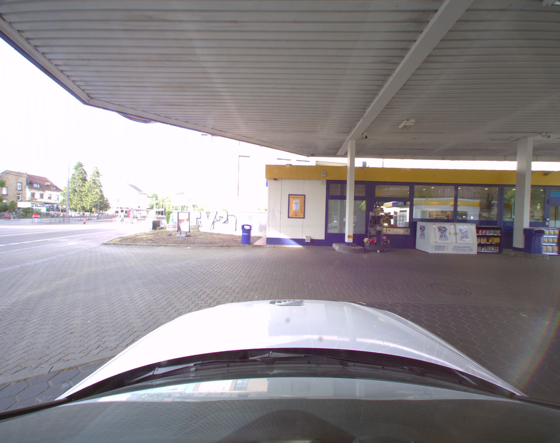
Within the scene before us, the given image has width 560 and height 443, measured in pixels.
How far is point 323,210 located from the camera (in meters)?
9.33

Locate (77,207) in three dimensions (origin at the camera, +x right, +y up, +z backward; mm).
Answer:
(-60527, 3827, -61464)

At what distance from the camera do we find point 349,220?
8380 mm

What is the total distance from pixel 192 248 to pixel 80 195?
78.7 m

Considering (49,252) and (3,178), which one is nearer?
(49,252)

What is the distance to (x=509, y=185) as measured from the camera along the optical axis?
9058 millimetres

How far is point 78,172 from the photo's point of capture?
206ft

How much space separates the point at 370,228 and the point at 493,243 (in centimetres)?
555

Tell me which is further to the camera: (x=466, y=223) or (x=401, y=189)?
(x=401, y=189)

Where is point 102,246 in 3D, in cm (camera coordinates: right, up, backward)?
(-929, -133, -1074)

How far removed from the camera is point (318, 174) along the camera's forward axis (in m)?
9.25

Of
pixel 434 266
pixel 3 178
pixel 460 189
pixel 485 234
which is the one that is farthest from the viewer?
pixel 3 178

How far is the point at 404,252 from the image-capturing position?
26.9ft

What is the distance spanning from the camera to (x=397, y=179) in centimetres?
910

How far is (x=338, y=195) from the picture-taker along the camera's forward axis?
9.30 metres

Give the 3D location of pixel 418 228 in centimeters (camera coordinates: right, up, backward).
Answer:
(580, -35, -903)

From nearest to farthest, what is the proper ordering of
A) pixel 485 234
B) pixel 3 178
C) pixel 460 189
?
pixel 485 234 → pixel 460 189 → pixel 3 178

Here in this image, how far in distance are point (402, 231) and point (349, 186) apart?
3.24m

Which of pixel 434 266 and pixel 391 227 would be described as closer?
pixel 434 266

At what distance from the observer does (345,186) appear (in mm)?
9369

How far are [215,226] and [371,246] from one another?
13.0 metres

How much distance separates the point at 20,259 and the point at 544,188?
2113 centimetres

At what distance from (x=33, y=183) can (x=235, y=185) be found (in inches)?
2806
